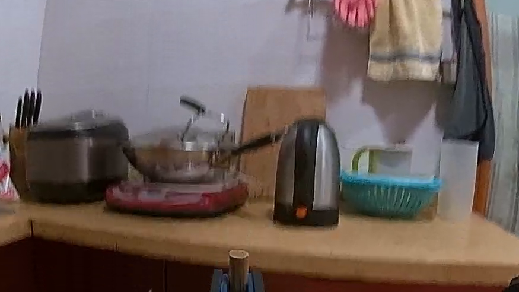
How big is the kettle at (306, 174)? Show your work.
True size ≈ 22.0 cm
Edges: (305, 225), (309, 118)
Size in pixels = √((309 - 305)² + (225 - 118)²) = 107 px
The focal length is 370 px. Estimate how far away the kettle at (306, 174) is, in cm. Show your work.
Distance from the camera = focal length · true size / size in pixels = 370 · 22.0 / 107 = 76.1 cm
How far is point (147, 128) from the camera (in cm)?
128.2
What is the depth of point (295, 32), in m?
1.117
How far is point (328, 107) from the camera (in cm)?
112.0
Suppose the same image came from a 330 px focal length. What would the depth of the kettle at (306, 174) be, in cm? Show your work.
Distance from the camera = focal length · true size / size in pixels = 330 · 22.0 / 107 = 67.9 cm
